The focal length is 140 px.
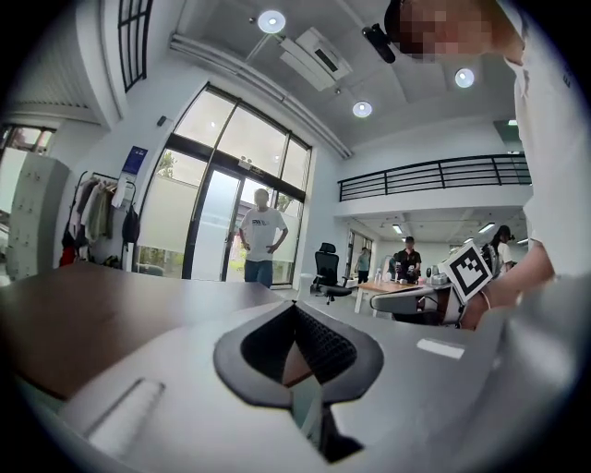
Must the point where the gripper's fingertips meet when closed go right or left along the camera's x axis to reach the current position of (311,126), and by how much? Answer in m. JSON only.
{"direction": "right", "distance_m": 0.459}

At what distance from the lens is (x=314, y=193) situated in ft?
12.55

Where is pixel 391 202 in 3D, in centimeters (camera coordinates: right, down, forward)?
(248.6, -81.3, 315.4)

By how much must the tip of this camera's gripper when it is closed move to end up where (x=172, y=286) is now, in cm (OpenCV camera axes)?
(-59.1, 19.6, 40.3)

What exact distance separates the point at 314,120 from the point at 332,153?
1.43 m

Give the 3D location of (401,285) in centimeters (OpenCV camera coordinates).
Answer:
(149.9, 72.2, 164.9)

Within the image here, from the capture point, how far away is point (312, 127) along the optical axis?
3.53 metres

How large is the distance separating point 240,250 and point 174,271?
1415mm

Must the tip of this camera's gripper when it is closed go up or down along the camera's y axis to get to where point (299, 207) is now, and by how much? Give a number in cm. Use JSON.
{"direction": "up", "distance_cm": 80.8}

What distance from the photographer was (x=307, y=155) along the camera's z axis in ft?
13.38

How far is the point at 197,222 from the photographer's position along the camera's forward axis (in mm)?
2212

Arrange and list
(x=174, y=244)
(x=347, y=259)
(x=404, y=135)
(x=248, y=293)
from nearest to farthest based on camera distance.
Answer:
(x=248, y=293) < (x=174, y=244) < (x=404, y=135) < (x=347, y=259)

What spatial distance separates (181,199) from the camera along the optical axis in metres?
2.04

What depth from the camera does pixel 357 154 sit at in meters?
4.25

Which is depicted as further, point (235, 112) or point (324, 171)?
point (324, 171)

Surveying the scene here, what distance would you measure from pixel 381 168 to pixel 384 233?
3.09m

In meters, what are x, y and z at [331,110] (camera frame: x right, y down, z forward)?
(1.127, -3.940, 3.518)

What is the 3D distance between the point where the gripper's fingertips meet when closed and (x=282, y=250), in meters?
3.42

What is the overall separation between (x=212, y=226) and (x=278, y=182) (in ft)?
5.97

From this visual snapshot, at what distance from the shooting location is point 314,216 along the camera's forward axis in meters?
3.83

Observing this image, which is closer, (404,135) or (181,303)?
(181,303)

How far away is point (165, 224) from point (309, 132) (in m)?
4.27

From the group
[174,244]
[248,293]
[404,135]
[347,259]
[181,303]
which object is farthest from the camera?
[347,259]

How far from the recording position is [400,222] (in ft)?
13.74

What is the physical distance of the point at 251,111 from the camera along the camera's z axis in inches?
108.27

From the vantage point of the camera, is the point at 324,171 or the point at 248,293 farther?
the point at 324,171

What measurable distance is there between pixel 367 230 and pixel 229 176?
558.9 cm
